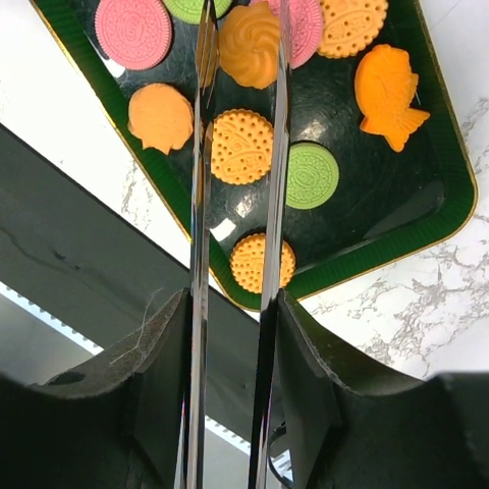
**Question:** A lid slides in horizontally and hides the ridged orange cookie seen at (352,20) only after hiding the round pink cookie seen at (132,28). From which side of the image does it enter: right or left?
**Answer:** left

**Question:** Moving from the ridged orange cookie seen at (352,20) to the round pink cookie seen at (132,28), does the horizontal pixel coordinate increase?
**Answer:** no

